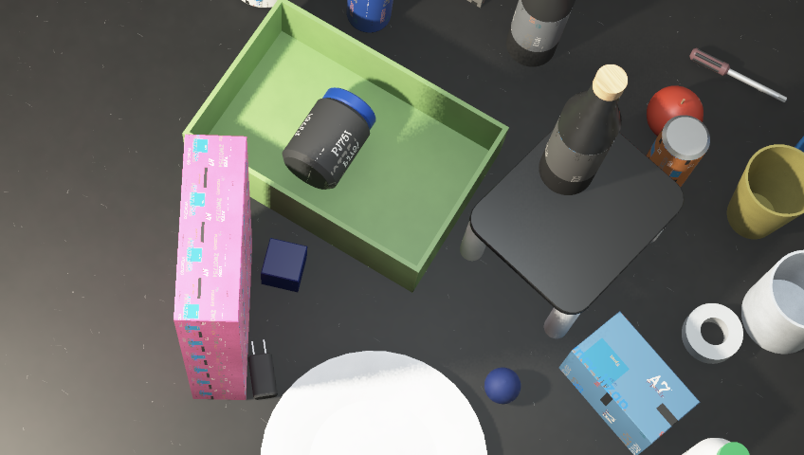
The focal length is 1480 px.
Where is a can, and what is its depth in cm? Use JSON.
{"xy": [680, 147], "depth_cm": 159.1}
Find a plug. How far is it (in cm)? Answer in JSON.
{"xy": [263, 374], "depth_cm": 159.3}
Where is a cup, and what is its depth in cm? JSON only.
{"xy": [772, 189], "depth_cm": 170.1}
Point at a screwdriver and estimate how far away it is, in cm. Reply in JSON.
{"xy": [725, 69], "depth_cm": 176.0}
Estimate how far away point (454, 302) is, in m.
1.653
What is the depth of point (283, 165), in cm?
168.8
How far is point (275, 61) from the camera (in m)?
1.730
